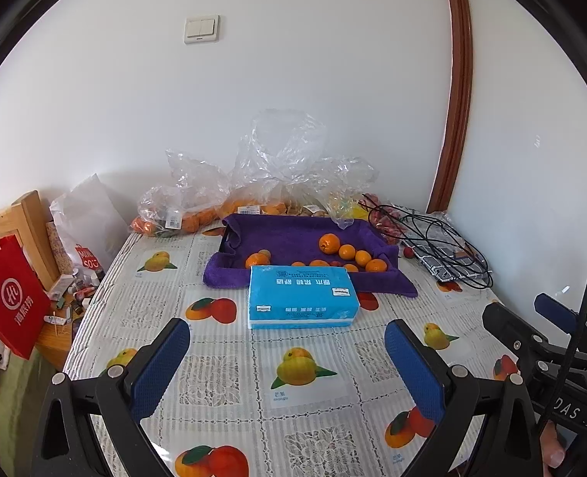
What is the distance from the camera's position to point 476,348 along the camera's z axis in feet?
0.969

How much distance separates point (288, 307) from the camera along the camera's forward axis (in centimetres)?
30.3

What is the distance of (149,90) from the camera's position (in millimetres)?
448

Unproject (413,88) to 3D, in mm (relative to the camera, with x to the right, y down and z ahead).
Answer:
(374, -471, 560)

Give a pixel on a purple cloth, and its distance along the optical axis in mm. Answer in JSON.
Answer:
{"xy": [291, 236], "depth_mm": 548}

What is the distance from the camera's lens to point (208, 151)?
57.7 centimetres

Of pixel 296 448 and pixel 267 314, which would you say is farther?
pixel 267 314

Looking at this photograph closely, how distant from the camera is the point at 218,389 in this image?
23.2cm

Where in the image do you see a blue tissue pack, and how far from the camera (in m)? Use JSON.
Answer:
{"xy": [301, 296], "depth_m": 0.314}

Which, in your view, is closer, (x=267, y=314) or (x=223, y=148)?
(x=267, y=314)

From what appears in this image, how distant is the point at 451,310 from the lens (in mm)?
379

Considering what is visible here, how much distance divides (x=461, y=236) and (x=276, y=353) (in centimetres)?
72.7

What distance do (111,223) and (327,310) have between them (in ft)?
1.905

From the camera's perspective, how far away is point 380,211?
0.609 metres

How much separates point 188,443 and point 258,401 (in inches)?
4.00

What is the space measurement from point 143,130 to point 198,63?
0.756 feet

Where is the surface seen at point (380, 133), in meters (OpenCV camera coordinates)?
(0.262, -0.319, 0.630)

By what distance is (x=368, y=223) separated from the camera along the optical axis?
566 millimetres

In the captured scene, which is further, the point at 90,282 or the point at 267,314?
the point at 90,282

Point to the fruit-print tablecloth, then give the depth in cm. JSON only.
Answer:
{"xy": [214, 386], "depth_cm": 23.5}
